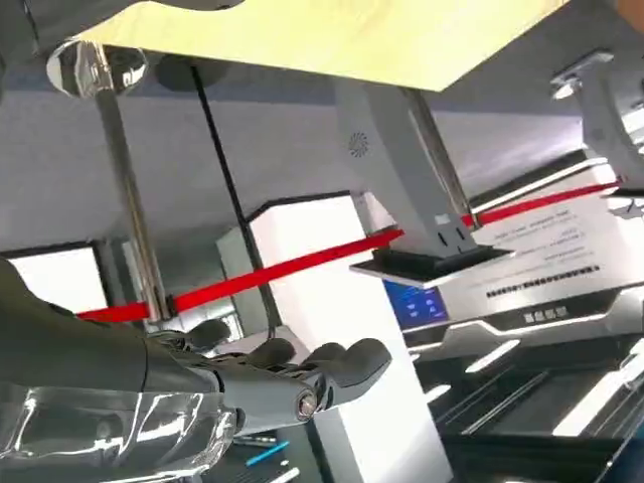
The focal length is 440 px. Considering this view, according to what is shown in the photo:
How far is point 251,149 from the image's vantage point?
2.489m

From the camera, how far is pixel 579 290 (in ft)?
19.563

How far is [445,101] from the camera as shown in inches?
105.87

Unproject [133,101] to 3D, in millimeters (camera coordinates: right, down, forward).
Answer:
(-757, -563, 1679)

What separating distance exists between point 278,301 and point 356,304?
64.9cm

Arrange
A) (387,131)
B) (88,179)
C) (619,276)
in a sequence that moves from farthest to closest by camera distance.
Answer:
(619,276)
(88,179)
(387,131)

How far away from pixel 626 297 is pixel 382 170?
541.3 centimetres

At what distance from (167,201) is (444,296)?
17.558 ft

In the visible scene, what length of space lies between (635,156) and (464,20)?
2835 millimetres

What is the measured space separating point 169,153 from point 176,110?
40.3cm

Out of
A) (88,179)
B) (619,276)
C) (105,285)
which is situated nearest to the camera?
(88,179)

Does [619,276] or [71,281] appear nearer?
[71,281]

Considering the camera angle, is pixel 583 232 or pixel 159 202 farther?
pixel 583 232

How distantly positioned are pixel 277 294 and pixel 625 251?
4.532 m

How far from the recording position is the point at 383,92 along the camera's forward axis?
1.495m

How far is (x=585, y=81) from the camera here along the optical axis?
2851 mm

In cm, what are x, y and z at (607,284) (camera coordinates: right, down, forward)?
(355.2, 53.7, 574.8)

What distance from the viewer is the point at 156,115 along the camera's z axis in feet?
6.029

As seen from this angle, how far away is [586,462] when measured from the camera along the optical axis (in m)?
3.027

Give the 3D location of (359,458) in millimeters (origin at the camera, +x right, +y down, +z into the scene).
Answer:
(268, 1582, 3182)

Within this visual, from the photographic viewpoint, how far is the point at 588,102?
2858 millimetres

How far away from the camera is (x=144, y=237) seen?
121.8 cm

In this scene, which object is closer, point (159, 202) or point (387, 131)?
point (387, 131)
